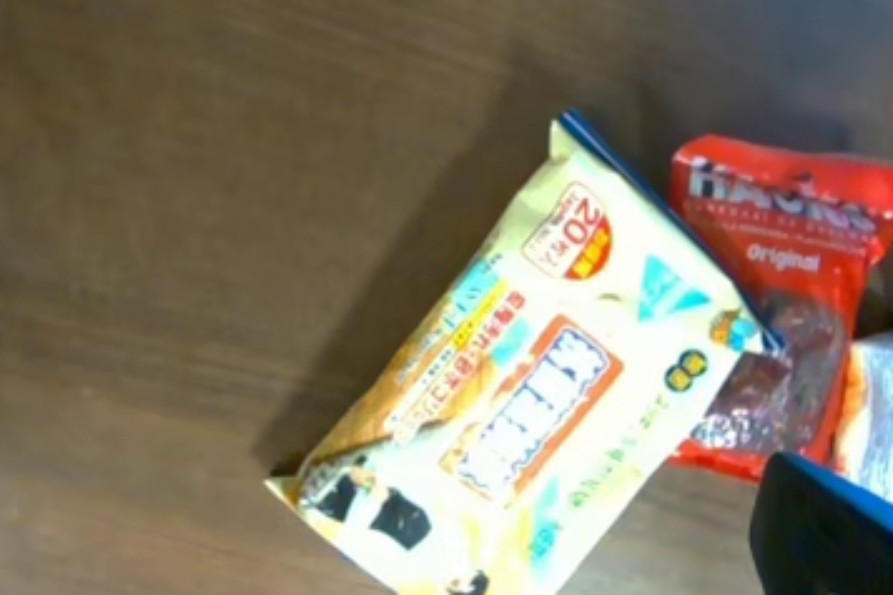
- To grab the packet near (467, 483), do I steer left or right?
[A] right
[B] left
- A
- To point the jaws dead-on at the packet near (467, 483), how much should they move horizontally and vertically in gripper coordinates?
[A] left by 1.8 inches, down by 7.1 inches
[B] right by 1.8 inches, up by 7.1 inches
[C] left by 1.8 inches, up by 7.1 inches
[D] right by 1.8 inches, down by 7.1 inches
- D
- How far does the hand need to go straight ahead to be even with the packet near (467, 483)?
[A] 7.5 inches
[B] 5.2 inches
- A
